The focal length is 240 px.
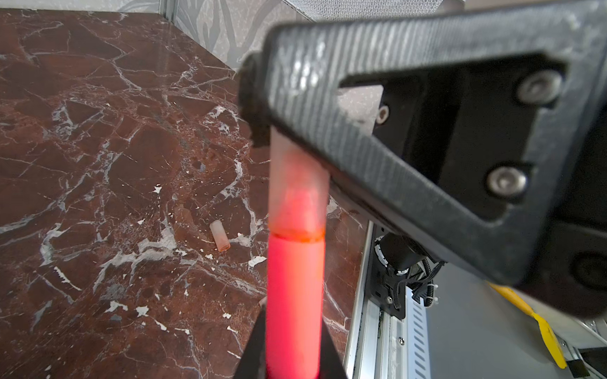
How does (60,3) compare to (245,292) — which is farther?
(60,3)

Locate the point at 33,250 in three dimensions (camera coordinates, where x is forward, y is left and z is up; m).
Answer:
(0.203, 0.248, -0.052)

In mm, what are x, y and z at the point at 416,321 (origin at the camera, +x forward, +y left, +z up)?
(383, -178, -196)

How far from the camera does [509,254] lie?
0.214ft

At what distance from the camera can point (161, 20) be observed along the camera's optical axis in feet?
1.92

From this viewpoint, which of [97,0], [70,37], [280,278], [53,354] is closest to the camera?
[280,278]

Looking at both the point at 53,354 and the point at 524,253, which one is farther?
the point at 53,354

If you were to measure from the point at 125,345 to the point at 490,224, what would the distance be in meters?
0.27

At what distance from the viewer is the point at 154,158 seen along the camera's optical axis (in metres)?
0.33

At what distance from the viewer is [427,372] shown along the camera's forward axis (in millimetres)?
335

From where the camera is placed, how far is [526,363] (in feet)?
1.49

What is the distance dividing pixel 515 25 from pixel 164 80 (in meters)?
0.53

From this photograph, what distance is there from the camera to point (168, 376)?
0.20 meters

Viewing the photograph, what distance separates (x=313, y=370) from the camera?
0.208 feet

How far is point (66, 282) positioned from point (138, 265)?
0.06 metres

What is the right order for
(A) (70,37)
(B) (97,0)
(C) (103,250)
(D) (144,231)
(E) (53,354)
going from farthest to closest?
(B) (97,0)
(A) (70,37)
(D) (144,231)
(C) (103,250)
(E) (53,354)

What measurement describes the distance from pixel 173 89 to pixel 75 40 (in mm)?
167

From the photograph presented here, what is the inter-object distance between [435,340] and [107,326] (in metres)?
0.43

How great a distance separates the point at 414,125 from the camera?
8.3 centimetres

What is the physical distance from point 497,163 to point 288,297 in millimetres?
64

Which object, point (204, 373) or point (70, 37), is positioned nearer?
point (204, 373)

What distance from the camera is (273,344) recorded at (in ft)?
0.20

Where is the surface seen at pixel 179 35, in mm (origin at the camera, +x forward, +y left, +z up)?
(588, 319, 368)
